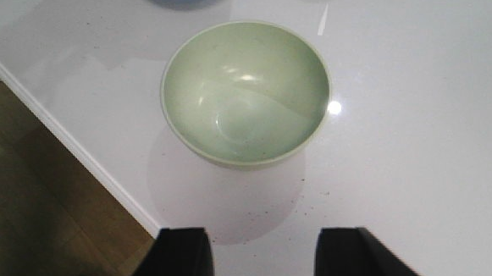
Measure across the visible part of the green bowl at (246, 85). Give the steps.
Actual size ≈ 12.8 cm
Edge pixels: (161, 94), (328, 94)
Size in pixels = 328 - 161 = 167 px
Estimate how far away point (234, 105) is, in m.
0.372
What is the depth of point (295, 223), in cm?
34.2
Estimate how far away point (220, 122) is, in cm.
36.5
